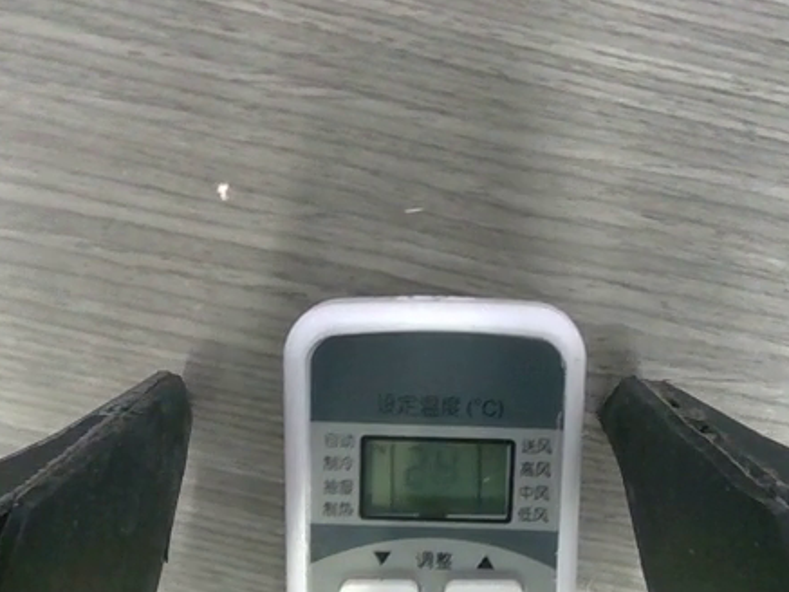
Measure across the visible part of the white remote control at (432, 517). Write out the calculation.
Real size ≈ 5.2 cm
Opposite edges: (287, 517), (576, 517)
Apparent size = 576 - 287 = 289 px
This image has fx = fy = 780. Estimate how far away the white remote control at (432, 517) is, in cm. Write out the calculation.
Distance = focal length × real size / apparent size = 780 × 5.2 / 289 = 14.0 cm
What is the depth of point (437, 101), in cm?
14.8
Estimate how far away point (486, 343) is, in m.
0.137
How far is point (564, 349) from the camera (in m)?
0.137
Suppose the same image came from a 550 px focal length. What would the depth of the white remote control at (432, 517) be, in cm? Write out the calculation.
Distance = focal length × real size / apparent size = 550 × 5.2 / 289 = 9.9 cm
